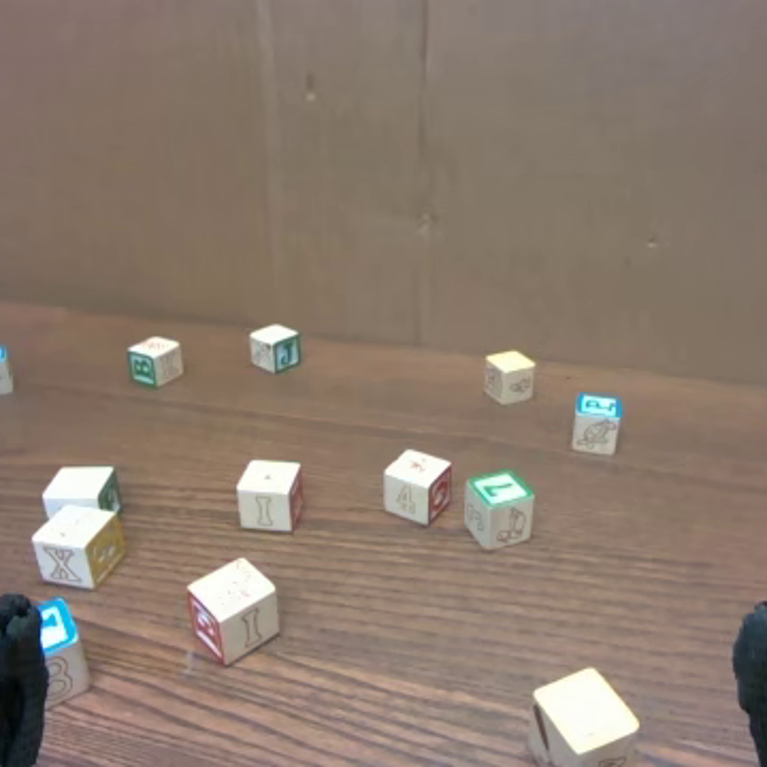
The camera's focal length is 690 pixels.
Camera distance of the white cube at 235,614?
about 0.307 m
I'm curious how wide the white cube at 235,614 is.
about 0.040 m
